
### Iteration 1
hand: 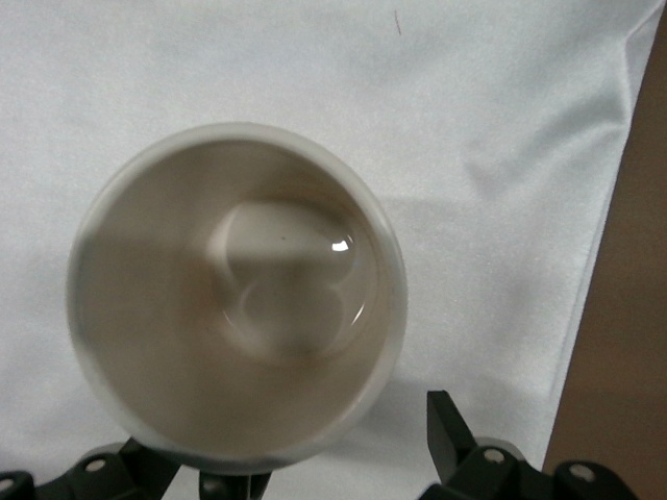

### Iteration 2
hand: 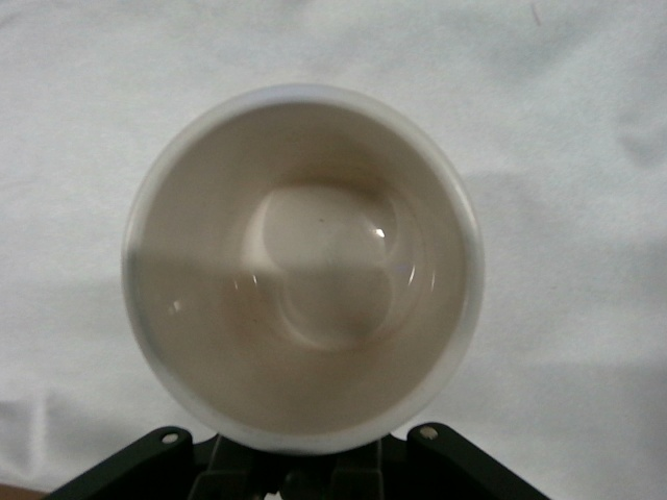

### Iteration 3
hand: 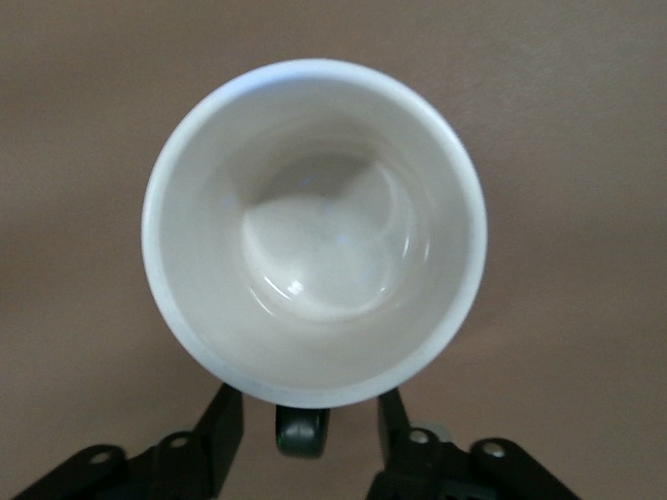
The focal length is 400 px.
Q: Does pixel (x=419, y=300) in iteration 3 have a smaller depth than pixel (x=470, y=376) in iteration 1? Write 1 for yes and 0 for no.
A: 1
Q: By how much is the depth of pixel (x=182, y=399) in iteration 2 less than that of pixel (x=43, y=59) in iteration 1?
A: 10.0 centimetres
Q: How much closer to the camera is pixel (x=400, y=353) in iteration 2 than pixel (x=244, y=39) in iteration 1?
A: 3.2 centimetres
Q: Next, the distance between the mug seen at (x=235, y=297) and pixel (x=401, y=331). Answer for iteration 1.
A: 7.8 centimetres
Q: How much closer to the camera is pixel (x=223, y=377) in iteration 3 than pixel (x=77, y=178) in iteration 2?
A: 12.0 centimetres
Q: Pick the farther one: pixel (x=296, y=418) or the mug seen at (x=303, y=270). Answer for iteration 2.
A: The mug seen at (x=303, y=270)
